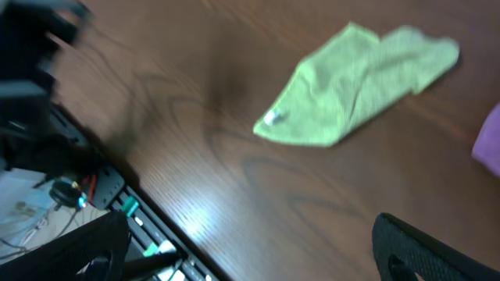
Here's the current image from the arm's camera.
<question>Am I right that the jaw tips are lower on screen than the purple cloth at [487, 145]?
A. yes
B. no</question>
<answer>A</answer>
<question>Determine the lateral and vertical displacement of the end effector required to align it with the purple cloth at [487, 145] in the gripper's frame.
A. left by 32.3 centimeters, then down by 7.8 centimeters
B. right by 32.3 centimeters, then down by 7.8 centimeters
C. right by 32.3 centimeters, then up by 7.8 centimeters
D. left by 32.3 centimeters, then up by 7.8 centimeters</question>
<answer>B</answer>
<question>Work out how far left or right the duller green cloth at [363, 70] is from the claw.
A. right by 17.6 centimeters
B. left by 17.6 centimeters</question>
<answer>A</answer>
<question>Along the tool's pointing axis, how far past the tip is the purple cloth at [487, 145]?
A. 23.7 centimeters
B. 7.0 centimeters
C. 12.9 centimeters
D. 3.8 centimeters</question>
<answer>A</answer>
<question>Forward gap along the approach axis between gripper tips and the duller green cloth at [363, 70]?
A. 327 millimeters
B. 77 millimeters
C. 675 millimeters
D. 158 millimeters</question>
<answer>A</answer>
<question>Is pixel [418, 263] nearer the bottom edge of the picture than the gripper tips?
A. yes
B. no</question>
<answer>A</answer>
